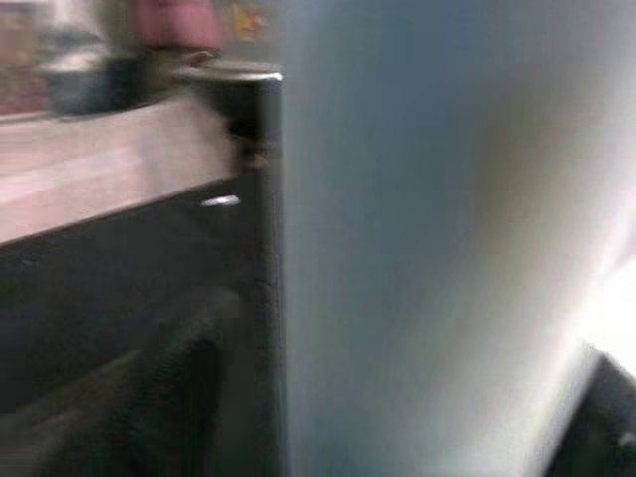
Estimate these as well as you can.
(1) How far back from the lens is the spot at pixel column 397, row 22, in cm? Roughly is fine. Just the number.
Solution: 5
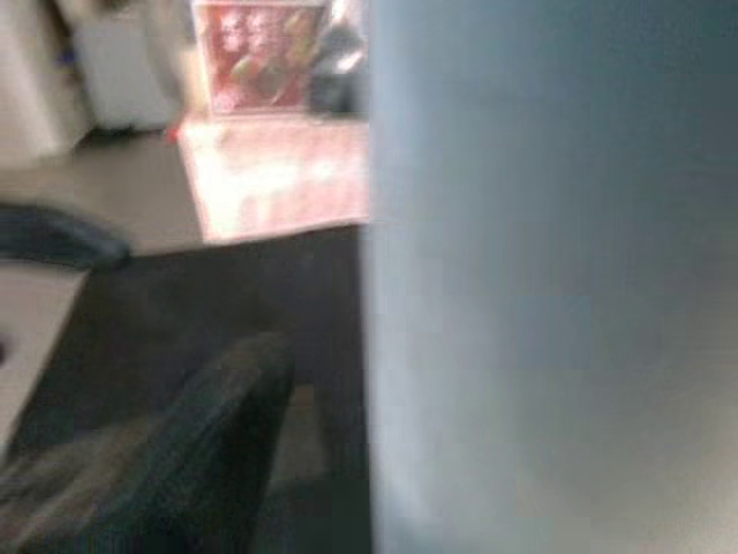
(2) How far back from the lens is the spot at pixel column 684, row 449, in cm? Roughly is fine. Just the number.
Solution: 6
